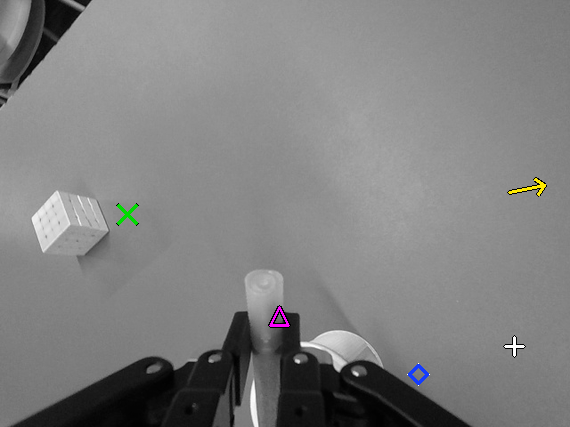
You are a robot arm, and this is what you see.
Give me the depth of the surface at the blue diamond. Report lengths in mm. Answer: About 301 mm.
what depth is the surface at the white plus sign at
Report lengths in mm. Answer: About 276 mm.
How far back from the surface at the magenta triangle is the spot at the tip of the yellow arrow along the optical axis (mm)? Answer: About 137 mm.
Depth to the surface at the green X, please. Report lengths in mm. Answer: About 476 mm.
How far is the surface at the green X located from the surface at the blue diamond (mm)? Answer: About 405 mm.
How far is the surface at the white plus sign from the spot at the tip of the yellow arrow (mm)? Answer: About 135 mm.
